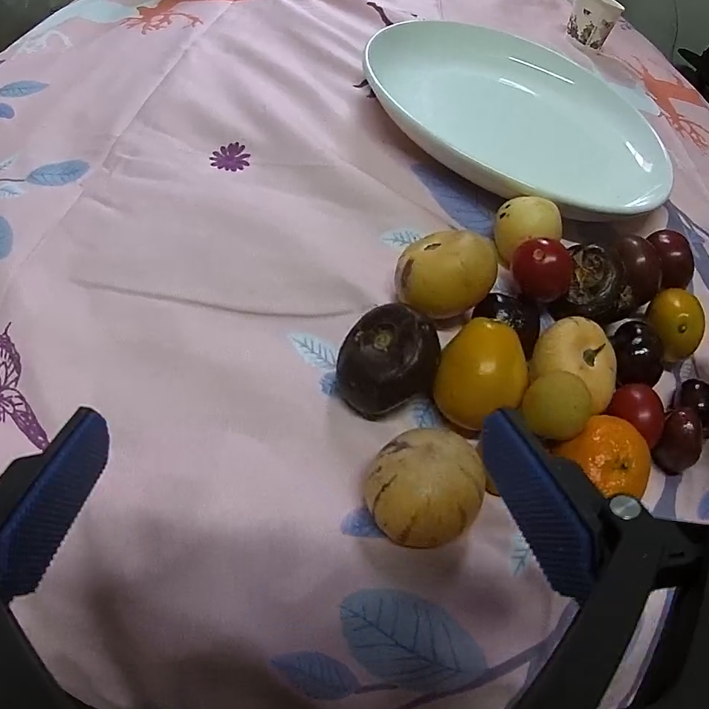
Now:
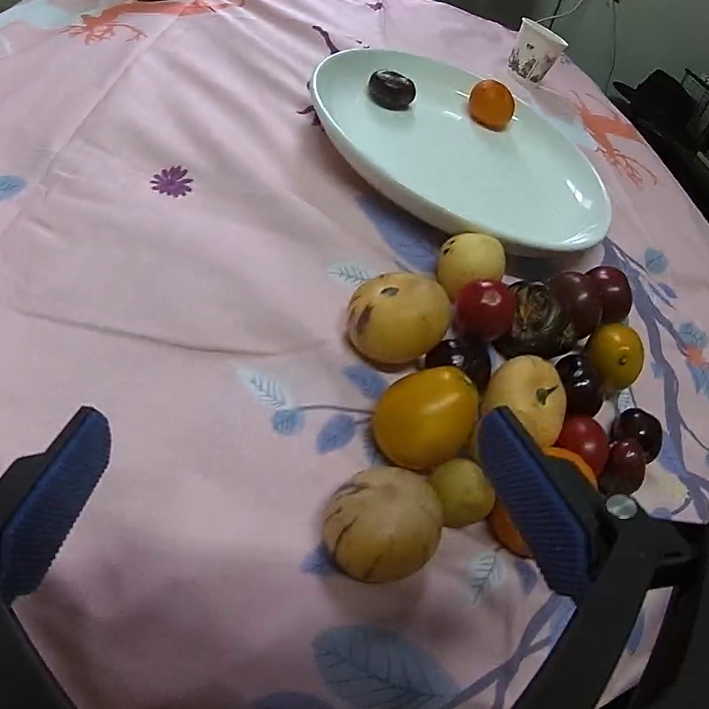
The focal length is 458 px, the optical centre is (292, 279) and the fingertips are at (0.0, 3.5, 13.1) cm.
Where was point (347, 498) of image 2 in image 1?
[387, 457]
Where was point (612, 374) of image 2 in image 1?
[672, 342]
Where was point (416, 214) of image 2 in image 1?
[472, 180]
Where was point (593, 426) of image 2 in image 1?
[649, 395]
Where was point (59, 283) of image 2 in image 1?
[120, 255]
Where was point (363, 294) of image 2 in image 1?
[408, 252]
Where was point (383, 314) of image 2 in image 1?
[424, 268]
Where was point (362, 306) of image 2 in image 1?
[404, 262]
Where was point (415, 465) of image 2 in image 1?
[466, 424]
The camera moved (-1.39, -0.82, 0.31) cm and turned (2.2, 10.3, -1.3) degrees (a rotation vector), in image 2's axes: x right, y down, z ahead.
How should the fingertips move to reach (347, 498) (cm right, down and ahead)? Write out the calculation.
Match in image 1: (387, 457)
Lens distortion: significant, but it mostly cancels in the depth
Without the rotation = (387, 457) rotated by (-2.2, -10.3, 1.3) degrees = (300, 475)
Shift in x = 300 - 347 = -47 px
Pixels from centre = 300 - 292 = 8 px
Depth = (focal length · move right - pixels from centre · move ahead) / shift = (458 · (-1.39) - 8 · 0.31) / (-47) = (-636.62 - 2.48) / (-47) = -639.1 / (-47) = 13.6 cm
Right of the camera ≈ 1.8 cm
Down from the camera ≈ 7.1 cm
From the fingertips = (right, down, depth) - fingertips = (1.8, 7.1, 13.6) - (0.0, 3.5, 13.1) = (1.8, 3.6, 0.5) cm
Would closing now pinch that exact spot? no
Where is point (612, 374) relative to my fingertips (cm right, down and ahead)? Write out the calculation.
Match in image 1: (672, 342)
Lens distortion: too large to triangulate
Depth by eye ≈ 19.5 cm
Right of the camera ≈ 17.0 cm
Down from the camera ≈ 5.0 cm
From the fingertips = (right, down, depth) - fingertips = (17.0, 5.0, 19.5) - (0.0, 3.5, 13.1) = (17.0, 1.5, 6.4) cm
Would closing now pinch that exact spot? no
